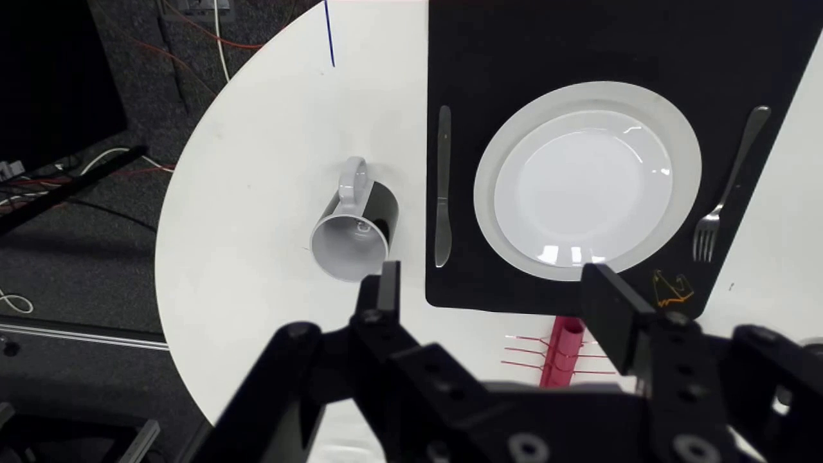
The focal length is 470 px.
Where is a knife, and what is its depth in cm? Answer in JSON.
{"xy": [444, 123], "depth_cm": 51.5}
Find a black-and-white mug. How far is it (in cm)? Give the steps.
Location: (352, 233)
Opposite edges: (334, 277), (379, 183)
Span in pixels = √((379 - 334)² + (277 - 183)²) = 104 px
Physical span ≈ 11.8 cm
Depth = focal length · physical span / span in pixels = 470 · 11.8 / 104 = 53.3 cm
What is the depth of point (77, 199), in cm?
153.3
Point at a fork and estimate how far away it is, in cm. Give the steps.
Location: (707, 227)
Opposite edges: (696, 261), (759, 106)
Span in pixels = √((759 - 696)² + (261 - 106)²) = 167 px
Physical span ≈ 18.9 cm
Depth = focal length · physical span / span in pixels = 470 · 18.9 / 167 = 53.2 cm
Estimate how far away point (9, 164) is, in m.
1.019
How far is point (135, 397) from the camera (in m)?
2.035
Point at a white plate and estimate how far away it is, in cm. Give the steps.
Location: (587, 182)
Opposite edges: (474, 204), (699, 155)
Span in pixels = √((699 - 474)² + (204 - 155)²) = 230 px
Physical span ≈ 23.9 cm
Depth = focal length · physical span / span in pixels = 470 · 23.9 / 230 = 48.8 cm
